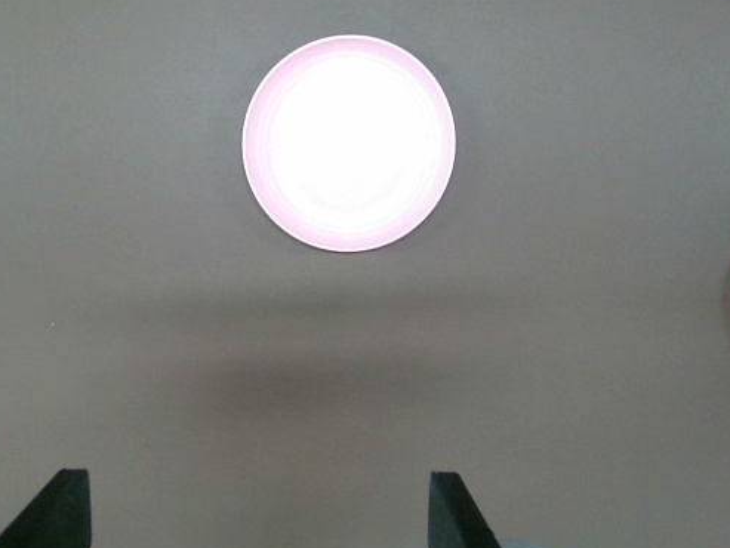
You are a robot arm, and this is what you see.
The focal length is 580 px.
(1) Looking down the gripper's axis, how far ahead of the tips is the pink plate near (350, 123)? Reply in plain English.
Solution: Looking down the gripper's axis, the fingertips are behind the pink plate near (350, 123) by 39.6 cm.
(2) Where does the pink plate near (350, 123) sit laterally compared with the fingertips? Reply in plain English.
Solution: The off-center distance of the pink plate near (350, 123) from the gripper centerline is 5.9 cm right.
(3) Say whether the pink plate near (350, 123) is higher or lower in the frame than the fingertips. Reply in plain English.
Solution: In the frame, the pink plate near (350, 123) appears higher than the fingertips.
